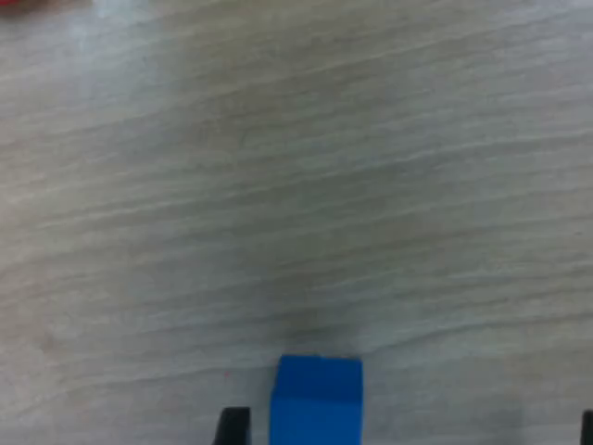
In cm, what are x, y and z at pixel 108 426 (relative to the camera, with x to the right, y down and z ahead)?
(-6.2, 6.7, 19.0)

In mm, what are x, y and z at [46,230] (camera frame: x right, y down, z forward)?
(-77, 2, 178)

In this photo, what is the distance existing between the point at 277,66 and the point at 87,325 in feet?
0.333

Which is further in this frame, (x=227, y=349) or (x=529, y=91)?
(x=227, y=349)

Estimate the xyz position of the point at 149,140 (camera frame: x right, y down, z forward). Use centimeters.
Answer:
(-4.3, -2.5, 16.8)

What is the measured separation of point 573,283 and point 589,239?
0.013 metres

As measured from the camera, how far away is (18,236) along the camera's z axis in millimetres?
179

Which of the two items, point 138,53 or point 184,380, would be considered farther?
point 184,380

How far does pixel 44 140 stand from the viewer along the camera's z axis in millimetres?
171

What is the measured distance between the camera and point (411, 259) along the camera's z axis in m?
0.168

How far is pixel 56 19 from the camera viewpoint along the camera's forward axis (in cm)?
16.3

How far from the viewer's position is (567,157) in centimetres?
15.8

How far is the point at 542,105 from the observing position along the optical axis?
0.510 ft

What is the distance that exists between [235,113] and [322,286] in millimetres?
58

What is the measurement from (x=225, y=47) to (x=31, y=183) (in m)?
0.073

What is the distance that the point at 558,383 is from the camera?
17.2 centimetres

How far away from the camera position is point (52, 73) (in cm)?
16.7

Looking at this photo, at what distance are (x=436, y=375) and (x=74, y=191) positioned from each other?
0.124m

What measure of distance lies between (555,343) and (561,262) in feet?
0.081

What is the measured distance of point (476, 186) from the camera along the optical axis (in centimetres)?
16.2
